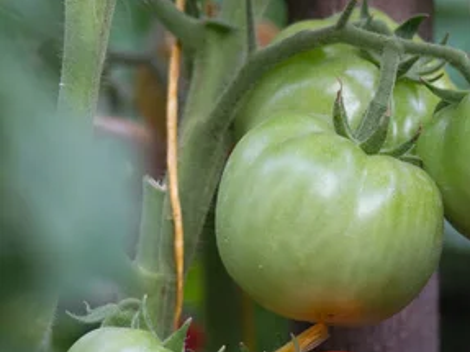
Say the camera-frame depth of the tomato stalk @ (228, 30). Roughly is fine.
I'd say 67 cm.
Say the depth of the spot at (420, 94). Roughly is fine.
I'd say 64 cm.
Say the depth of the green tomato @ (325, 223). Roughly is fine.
I'd say 58 cm.
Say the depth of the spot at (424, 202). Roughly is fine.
I'd say 59 cm.
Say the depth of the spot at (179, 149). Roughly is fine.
I'd say 67 cm.
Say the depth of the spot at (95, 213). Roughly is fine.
I'd say 39 cm.
